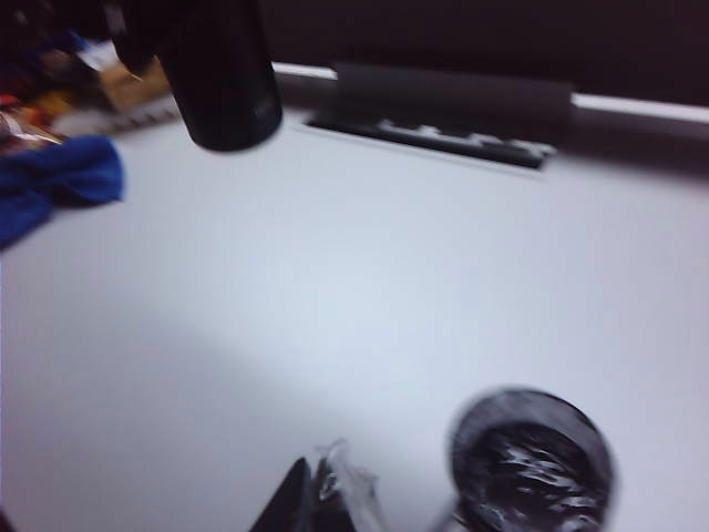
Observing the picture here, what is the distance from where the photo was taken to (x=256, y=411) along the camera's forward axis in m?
0.411

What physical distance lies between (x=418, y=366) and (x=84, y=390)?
0.308 meters

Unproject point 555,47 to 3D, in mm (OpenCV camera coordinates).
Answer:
(227, -253, 590)

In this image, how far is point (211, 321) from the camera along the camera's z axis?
498 mm

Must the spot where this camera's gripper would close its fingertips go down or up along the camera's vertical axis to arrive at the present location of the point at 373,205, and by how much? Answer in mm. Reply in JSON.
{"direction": "up", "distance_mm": 105}

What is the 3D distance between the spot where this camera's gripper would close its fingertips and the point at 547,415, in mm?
210

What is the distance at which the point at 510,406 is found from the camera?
10.85 inches

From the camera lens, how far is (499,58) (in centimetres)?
64.2

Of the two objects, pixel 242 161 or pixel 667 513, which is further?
pixel 242 161

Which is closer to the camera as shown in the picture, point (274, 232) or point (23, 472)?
point (23, 472)

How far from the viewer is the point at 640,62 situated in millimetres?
546

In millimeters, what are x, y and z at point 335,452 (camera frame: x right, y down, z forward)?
(-19, 138, 369)

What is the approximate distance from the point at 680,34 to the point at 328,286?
0.433 m

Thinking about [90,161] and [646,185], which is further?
[90,161]

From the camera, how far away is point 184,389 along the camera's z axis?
442 millimetres

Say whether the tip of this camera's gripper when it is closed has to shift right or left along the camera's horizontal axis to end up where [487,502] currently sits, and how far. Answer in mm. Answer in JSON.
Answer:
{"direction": "right", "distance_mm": 73}

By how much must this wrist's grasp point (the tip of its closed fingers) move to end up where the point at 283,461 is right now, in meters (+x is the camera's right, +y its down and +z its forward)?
(-0.049, 0.109, 0.278)

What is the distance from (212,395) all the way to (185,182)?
38.0 centimetres

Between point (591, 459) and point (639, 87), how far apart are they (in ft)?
1.541

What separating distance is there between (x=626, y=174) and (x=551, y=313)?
0.682ft

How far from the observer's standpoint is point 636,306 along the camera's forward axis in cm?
40.8

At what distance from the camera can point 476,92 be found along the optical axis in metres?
0.651

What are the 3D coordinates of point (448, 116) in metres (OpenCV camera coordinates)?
(0.119, -0.201, 0.688)

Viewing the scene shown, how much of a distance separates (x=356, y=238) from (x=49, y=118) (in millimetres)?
668

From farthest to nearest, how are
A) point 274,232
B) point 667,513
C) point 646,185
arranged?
point 274,232 > point 646,185 > point 667,513

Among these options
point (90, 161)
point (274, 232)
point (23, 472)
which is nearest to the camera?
point (23, 472)

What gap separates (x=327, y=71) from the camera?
0.844 m
